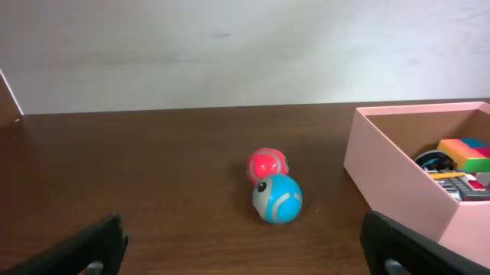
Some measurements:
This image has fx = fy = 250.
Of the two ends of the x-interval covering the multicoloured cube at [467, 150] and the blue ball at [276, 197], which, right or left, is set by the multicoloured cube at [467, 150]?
right
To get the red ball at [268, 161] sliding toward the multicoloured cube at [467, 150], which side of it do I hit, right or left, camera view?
left
